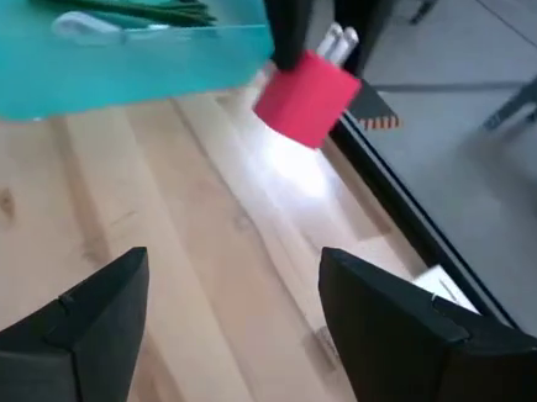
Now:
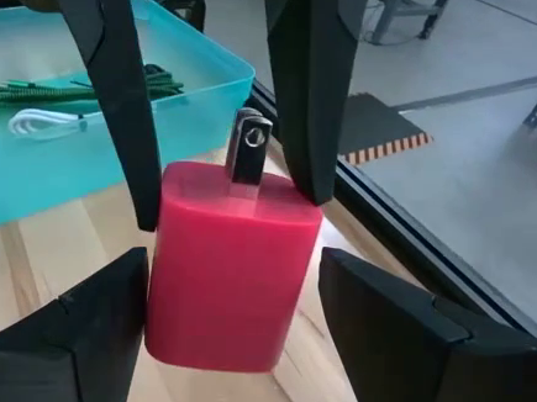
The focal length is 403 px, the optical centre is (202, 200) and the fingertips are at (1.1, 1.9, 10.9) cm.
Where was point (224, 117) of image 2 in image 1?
[250, 57]
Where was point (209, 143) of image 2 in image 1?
[233, 78]
